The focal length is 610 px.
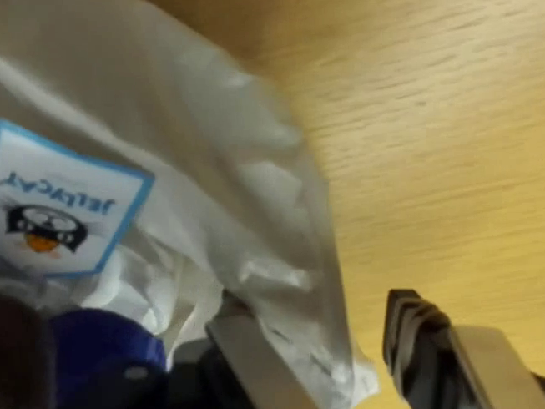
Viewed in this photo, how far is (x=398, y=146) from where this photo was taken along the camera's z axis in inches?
8.47

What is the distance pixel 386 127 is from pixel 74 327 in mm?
120

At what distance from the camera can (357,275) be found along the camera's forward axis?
0.856 ft

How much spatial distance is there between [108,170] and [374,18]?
102mm

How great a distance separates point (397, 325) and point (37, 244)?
95 mm

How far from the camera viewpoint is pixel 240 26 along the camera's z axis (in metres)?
0.18

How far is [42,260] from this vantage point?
0.14 meters

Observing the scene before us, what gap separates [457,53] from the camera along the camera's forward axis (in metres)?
0.19

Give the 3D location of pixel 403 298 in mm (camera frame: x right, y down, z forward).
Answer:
(34, 25, 165)

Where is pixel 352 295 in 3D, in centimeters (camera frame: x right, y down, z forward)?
(3.5, 4.0, 27.0)

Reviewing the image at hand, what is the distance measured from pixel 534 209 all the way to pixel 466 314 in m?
0.07

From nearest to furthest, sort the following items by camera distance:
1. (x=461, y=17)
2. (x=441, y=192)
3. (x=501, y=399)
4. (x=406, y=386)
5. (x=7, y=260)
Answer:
(x=501, y=399)
(x=7, y=260)
(x=406, y=386)
(x=461, y=17)
(x=441, y=192)

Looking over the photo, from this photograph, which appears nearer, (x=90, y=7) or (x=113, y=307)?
(x=90, y=7)

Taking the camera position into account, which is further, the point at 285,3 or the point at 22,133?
the point at 285,3

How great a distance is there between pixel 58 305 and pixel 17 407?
0.120 feet

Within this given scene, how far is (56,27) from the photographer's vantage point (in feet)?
0.36

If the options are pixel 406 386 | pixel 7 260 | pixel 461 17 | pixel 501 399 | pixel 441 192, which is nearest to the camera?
pixel 501 399

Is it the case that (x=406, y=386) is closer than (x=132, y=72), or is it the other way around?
(x=132, y=72)

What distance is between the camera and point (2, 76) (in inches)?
4.12

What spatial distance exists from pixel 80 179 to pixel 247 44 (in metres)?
0.08

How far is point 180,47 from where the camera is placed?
124 mm

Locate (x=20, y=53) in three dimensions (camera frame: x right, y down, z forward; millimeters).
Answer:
(-44, -26, 104)

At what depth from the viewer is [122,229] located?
127 millimetres
